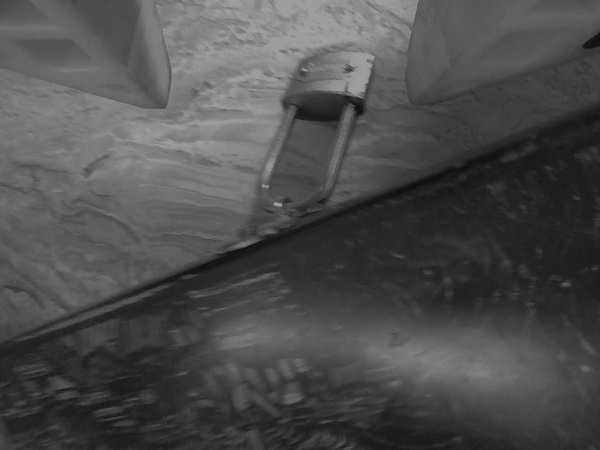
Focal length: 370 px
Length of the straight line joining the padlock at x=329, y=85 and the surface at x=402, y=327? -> The surface at x=402, y=327 lies at a distance from the padlock at x=329, y=85 of about 88 mm.
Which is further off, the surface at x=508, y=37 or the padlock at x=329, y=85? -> Between the surface at x=508, y=37 and the padlock at x=329, y=85, the one lying at greater depth is the padlock at x=329, y=85.
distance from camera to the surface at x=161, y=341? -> From the lens, the surface at x=161, y=341 is about 92 mm away.
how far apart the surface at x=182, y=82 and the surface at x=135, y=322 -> Measured in 3D, the distance from the surface at x=182, y=82 to the surface at x=135, y=322 is 123 mm.
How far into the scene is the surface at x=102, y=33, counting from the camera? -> Judging by eye, the surface at x=102, y=33 is 61 mm from the camera.
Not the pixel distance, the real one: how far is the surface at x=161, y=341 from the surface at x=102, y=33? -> From the surface at x=161, y=341 to the surface at x=102, y=33 it is 69 mm.
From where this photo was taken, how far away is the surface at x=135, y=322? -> In camera coordinates, the surface at x=135, y=322 has a depth of 94 mm.
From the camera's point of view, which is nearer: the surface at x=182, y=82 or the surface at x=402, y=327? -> In the depth comparison of the surface at x=182, y=82 and the surface at x=402, y=327, the closer one is the surface at x=402, y=327.
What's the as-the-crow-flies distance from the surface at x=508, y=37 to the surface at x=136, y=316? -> The 3D distance between the surface at x=508, y=37 and the surface at x=136, y=316 comes to 105 mm.
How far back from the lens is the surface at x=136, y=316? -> Measured from the camera, the surface at x=136, y=316 is 93 mm away.
